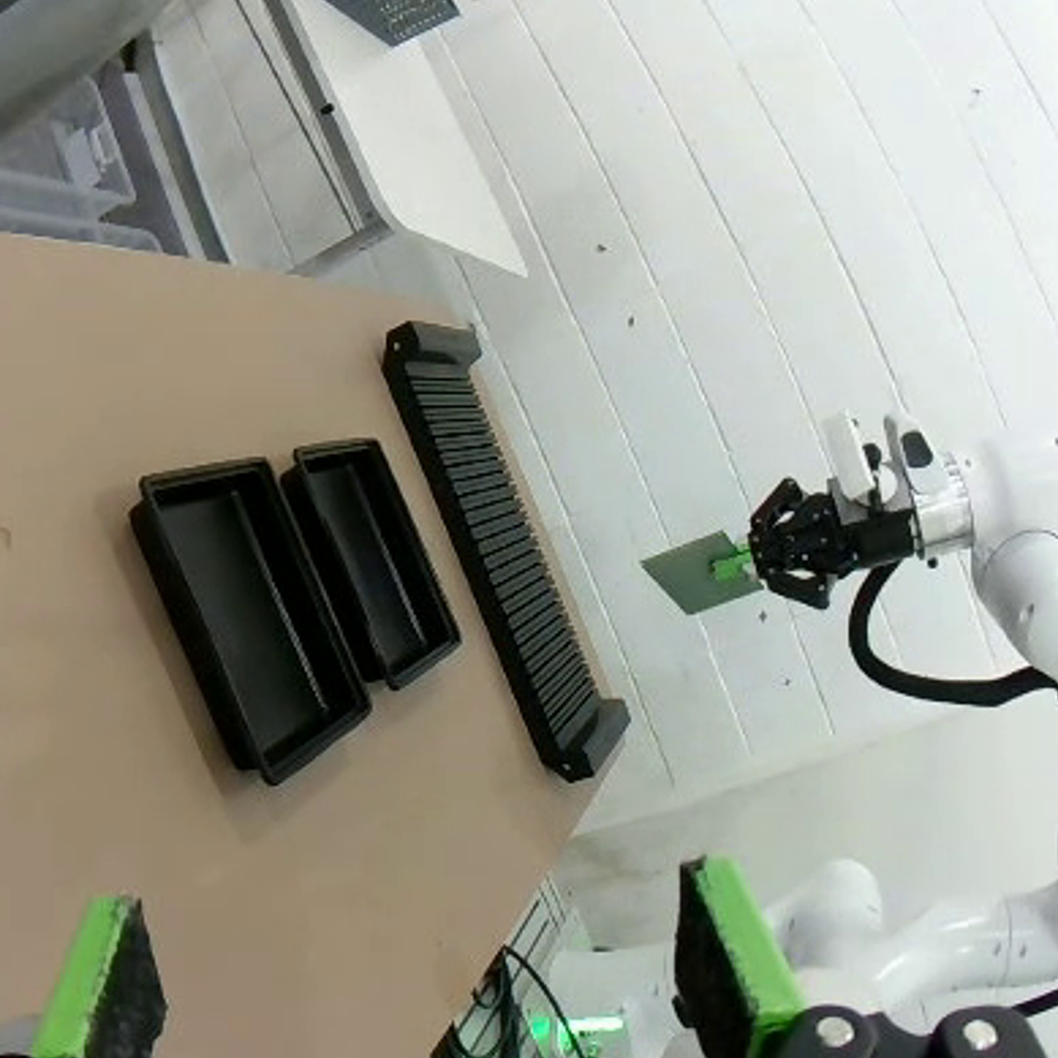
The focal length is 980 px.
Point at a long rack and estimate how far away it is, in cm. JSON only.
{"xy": [501, 542], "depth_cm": 100.2}
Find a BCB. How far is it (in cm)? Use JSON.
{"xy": [692, 575], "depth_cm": 84.3}
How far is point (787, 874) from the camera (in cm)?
202.2
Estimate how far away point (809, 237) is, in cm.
190.9
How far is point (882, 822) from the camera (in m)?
1.931
